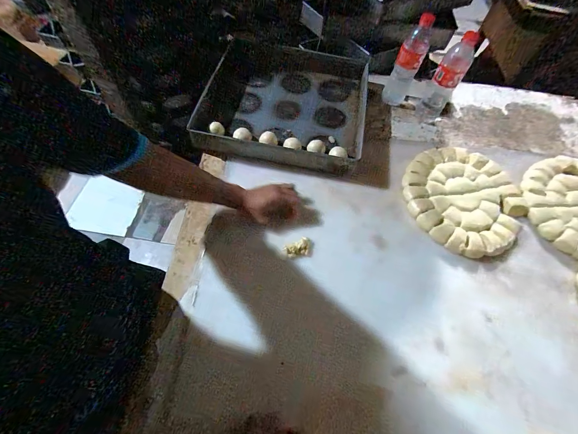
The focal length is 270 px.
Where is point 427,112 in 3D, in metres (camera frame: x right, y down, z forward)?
(0.406, -0.306, 0.799)

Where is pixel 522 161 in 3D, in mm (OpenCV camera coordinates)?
(627, -148, 731)

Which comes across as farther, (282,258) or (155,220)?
(155,220)

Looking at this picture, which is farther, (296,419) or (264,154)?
(264,154)

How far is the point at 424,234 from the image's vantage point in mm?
601

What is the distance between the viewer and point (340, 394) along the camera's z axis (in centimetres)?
44.3

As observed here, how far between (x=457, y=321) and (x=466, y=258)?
0.463 ft

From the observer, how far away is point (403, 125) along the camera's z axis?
2.599ft

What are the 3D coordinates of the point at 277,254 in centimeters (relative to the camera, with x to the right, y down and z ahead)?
(-2.4, 7.7, 56.2)

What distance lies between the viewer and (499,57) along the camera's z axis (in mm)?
1864

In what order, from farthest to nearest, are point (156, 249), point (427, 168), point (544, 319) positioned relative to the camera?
point (156, 249) > point (427, 168) > point (544, 319)

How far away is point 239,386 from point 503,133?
96.0 cm

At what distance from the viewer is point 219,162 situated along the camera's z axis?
68.5 centimetres

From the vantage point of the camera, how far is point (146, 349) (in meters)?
0.451

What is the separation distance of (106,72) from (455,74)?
2.630 feet

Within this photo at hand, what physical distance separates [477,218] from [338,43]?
0.812 meters

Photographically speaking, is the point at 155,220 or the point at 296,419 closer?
the point at 296,419

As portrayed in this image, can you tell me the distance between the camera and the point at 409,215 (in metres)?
0.620

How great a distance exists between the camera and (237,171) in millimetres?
684

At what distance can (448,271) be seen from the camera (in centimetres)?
56.2

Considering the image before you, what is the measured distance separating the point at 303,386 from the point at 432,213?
1.464 feet

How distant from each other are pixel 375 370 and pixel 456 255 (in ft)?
0.995

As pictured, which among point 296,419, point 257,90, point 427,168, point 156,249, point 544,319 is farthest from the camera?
point 156,249
